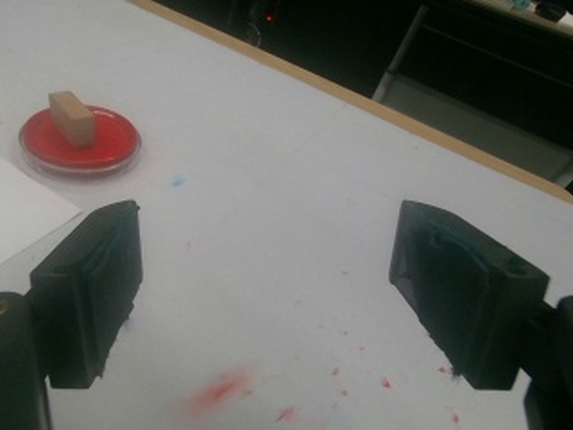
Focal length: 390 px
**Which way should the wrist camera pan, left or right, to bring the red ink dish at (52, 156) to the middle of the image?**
left

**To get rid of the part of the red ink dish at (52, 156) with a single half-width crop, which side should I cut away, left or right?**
left

